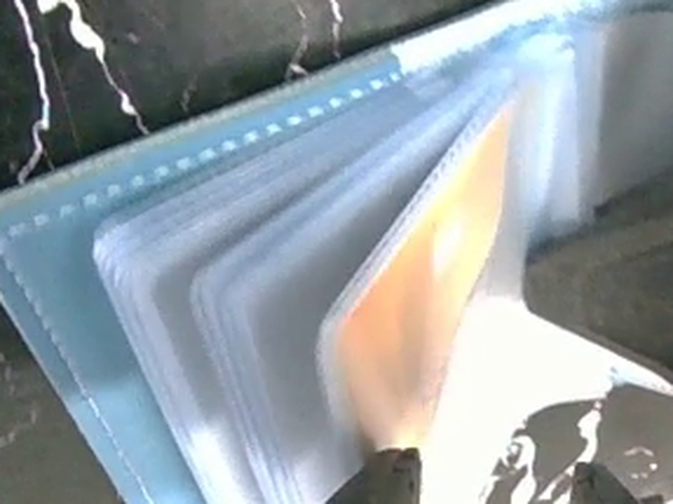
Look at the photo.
Q: does the surface at 549,78 exceed 70 mm in distance from the camera
Answer yes or no.
A: yes
Q: distance from camera to the orange card at 432,287? Tell me briefly.
A: Roughly 155 mm.
Q: what depth is the surface at 99,481 at
Tell me briefly.
A: Close to 175 mm.
Q: How far away does the surface at 146,184 sit from the point where this was shot? Tell me briefly.
A: Maybe 135 mm.
Q: What's the camera depth reading for the surface at 341,235? Tell me briefly.
A: About 146 mm from the camera.
Q: How far away does the surface at 230,409 sit from the point where this was shot? Tell me briefly.
A: Close to 156 mm.
Q: How far away does the surface at 322,263 sit from the point where this was shot? Tell me briefly.
A: Depth: 147 mm.
